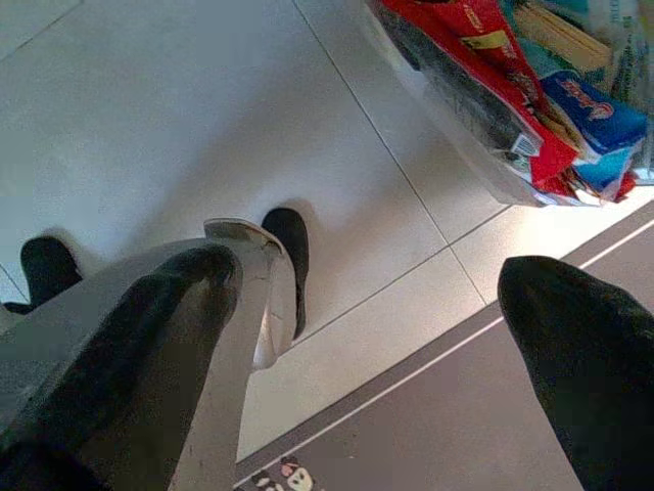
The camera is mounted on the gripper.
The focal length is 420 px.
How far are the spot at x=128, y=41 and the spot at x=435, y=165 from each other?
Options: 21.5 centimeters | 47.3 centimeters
47.3 centimeters

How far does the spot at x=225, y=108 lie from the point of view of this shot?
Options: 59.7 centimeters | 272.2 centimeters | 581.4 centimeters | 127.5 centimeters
59.7 centimeters

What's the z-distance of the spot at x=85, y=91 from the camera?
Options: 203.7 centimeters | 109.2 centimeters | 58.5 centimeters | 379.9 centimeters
58.5 centimeters

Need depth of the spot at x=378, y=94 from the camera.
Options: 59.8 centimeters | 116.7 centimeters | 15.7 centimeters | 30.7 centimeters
59.8 centimeters

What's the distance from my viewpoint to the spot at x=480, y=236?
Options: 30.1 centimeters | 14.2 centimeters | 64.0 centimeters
64.0 centimeters

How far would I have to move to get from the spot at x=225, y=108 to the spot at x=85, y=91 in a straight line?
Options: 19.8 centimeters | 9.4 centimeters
19.8 centimeters

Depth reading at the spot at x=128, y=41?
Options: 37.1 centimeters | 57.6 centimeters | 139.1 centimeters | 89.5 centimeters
57.6 centimeters

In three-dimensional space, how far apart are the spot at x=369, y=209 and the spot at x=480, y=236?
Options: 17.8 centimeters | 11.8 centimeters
17.8 centimeters

